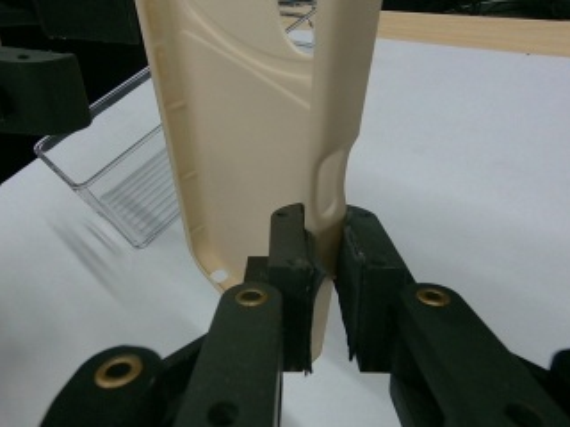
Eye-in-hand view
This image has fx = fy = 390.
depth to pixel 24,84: 10.1 cm
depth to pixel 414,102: 32.5 cm
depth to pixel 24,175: 43.1 cm
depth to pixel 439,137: 29.0 cm
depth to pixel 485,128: 28.3 cm
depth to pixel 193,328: 24.2 cm
